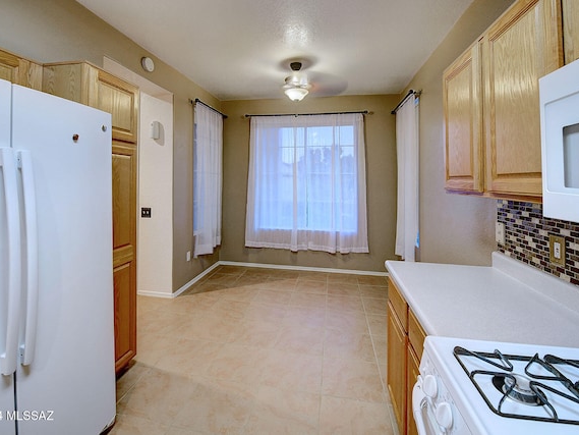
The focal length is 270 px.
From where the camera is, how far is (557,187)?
74cm

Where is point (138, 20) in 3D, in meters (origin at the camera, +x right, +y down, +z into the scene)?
(-1.25, -1.63, 2.24)

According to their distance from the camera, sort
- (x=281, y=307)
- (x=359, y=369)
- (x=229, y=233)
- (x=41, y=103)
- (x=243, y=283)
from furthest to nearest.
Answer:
(x=229, y=233) > (x=243, y=283) > (x=281, y=307) > (x=359, y=369) > (x=41, y=103)

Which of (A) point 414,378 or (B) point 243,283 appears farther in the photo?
(B) point 243,283

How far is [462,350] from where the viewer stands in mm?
788

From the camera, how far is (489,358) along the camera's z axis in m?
0.77

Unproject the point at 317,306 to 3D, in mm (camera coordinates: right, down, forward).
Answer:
(332, 1026, 3118)

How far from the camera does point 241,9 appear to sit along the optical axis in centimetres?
209

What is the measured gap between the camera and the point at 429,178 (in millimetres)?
2786

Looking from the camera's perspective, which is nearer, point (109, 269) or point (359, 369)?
point (109, 269)

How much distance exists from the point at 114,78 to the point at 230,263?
3.30 m

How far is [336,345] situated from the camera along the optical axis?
234 cm

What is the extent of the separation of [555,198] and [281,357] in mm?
2030

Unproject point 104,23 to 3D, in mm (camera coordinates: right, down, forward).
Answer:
(-1532, -1601, 2235)

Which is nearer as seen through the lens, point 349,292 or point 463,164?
point 463,164

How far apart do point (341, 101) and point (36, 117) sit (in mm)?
3742

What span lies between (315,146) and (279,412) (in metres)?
3.37

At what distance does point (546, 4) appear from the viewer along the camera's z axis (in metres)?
0.89

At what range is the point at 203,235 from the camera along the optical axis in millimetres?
3787

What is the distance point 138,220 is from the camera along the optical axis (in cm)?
337

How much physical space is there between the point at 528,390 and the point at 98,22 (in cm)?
328

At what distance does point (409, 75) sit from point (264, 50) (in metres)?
1.83

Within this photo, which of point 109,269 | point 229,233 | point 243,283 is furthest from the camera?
point 229,233
